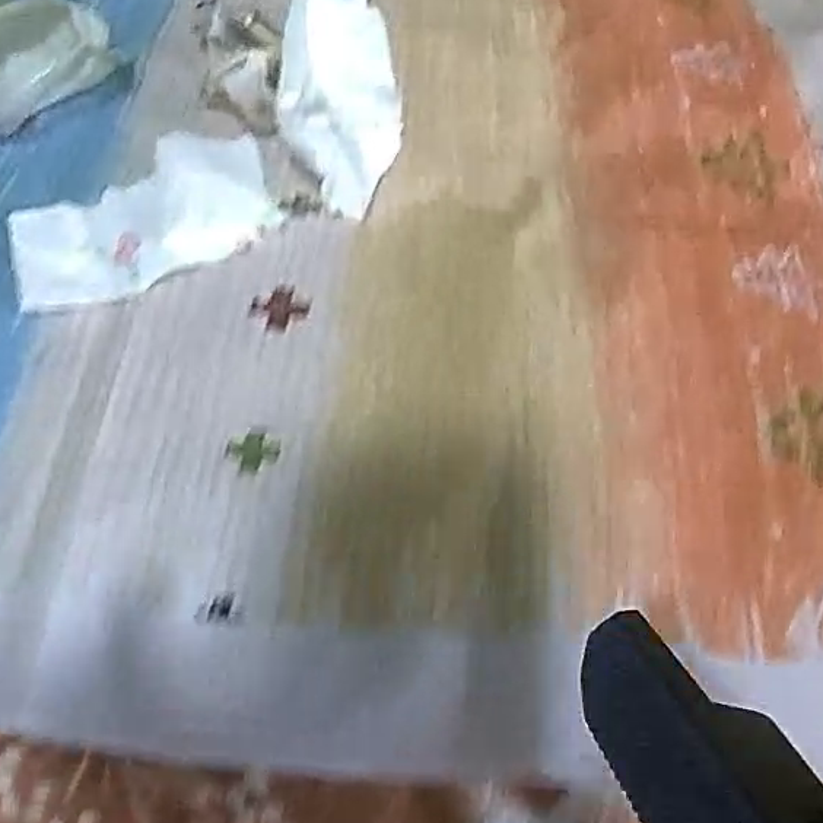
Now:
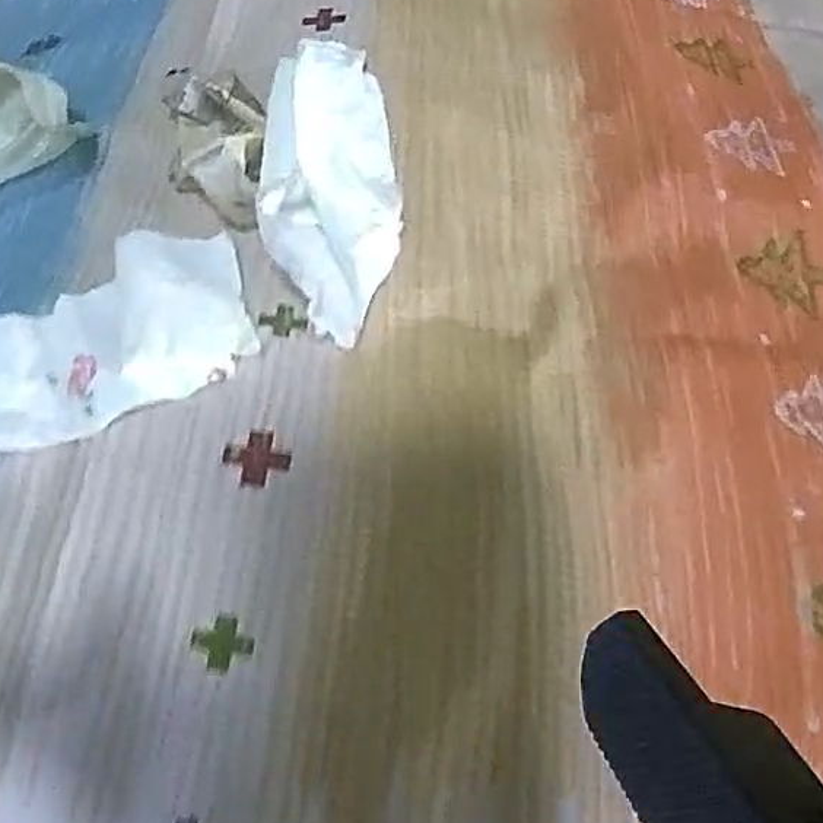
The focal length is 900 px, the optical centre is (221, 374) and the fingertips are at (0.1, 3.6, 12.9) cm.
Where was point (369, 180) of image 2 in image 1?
[374, 88]
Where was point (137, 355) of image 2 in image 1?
[176, 228]
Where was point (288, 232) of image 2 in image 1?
[304, 131]
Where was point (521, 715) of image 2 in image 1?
[512, 509]
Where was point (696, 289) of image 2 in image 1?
[663, 178]
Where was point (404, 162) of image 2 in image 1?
[404, 79]
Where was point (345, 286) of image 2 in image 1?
[354, 175]
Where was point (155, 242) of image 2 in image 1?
[189, 142]
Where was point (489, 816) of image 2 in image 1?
[488, 586]
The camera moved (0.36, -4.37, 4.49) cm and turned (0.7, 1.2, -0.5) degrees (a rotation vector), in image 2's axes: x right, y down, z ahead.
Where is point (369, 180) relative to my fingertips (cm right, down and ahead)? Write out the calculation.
Match in image 1: (374, 88)
Lens distortion: too large to triangulate
Depth ≈ 30.3 cm
Right of the camera ≈ 5.1 cm
Down from the camera ≈ -6.7 cm
Offset = (right, down, depth) - fingertips = (5.1, -6.7, 30.3) - (0.1, 3.6, 12.9) = (5.0, -10.3, 17.4) cm
Would the fingertips close on that exact spot? no
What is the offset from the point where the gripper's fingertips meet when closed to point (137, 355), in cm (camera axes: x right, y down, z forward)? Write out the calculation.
Match in image 1: (176, 228)
Lens distortion: small
With the camera's turn undone = (176, 228) rotated by (-0.7, -1.2, 0.5) degrees = (158, 239)
Parallax in y = 239 - 355 = -116 px
Pixels from centre = 239 - 374 = -135 px
Depth = (focal length × move down - pixels from centre × move ahead) / parallax = (900 × (-4.37) - (-135) × 4.49) / (-116) = (-3933 - (-606.15)) / (-116) = -3326.85 / (-116) = 28.7 cm
Right of the camera = (x - centre x) × depth / focal length = (137 - 221) × 28.7 / 900 = -2.7 cm
Down from the camera = (y - centre y) × depth / focal length = (355 - 374) × 28.7 / 900 = -0.6 cm
Offset = (right, down, depth) - fingertips = (-2.7, -0.6, 28.7) - (0.1, 3.6, 12.9) = (-2.8, -4.2, 15.8) cm
Would the fingertips close on that exact spot? no
